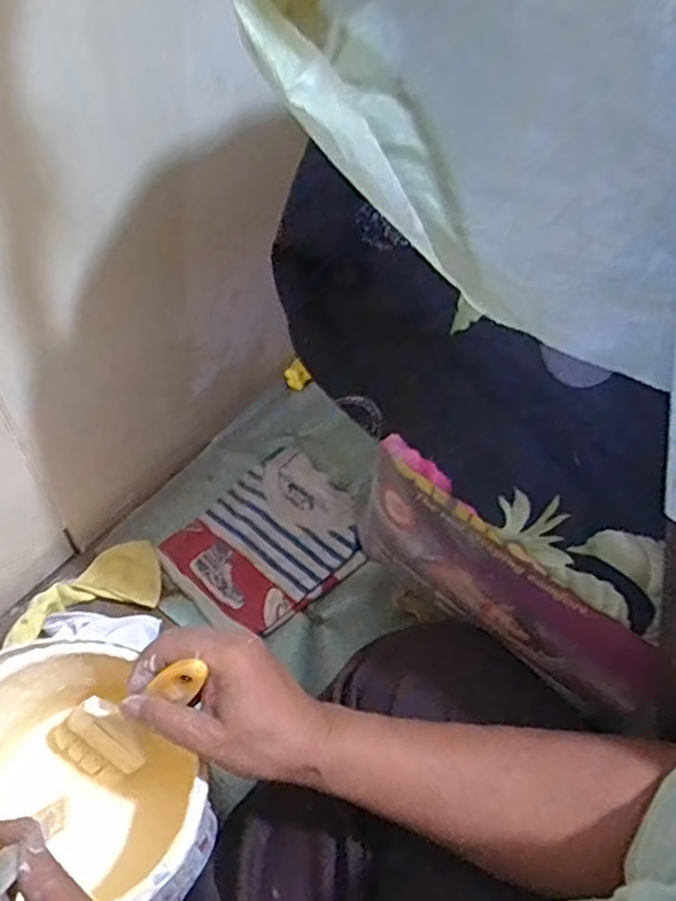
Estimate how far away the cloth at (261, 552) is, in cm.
72.9
